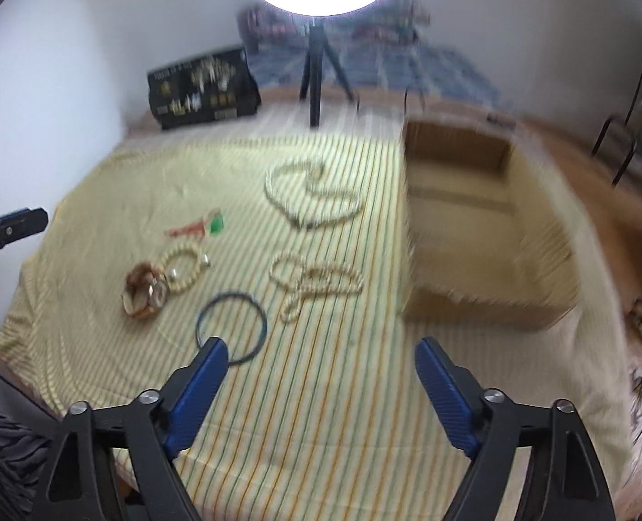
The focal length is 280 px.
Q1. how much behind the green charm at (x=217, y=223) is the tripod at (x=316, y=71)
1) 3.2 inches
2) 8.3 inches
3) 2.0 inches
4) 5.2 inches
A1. 1

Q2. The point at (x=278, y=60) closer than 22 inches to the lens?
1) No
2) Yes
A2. 1

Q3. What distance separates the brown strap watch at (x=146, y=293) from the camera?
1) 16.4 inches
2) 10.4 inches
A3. 2

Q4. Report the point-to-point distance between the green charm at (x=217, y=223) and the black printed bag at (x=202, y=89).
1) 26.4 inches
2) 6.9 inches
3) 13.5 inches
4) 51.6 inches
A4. 3

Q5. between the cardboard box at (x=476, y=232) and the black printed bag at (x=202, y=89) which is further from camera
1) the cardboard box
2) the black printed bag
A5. 2

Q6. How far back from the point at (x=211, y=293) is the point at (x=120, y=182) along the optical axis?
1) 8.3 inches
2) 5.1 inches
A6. 2

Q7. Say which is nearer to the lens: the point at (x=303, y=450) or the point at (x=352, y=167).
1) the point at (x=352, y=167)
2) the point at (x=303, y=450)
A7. 2

